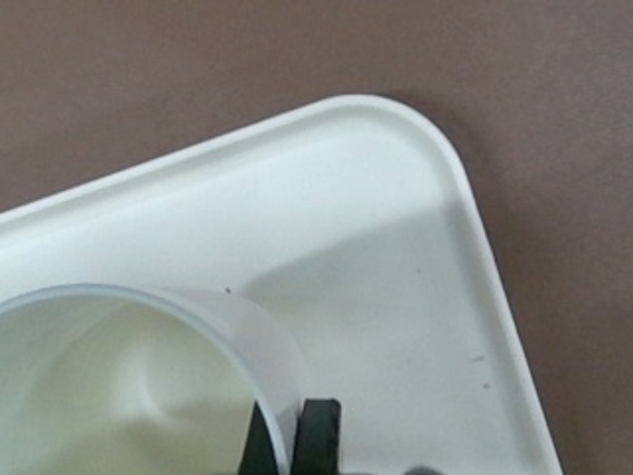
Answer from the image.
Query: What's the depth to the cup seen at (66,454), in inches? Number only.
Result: 7.5
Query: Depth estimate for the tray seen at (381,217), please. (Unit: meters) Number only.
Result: 0.230
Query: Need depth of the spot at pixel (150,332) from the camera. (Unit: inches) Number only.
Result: 8.4
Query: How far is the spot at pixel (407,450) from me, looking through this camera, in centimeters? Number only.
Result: 23.3
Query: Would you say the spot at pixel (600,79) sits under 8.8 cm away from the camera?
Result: No.
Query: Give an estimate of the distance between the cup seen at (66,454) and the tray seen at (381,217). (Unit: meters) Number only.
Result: 0.106
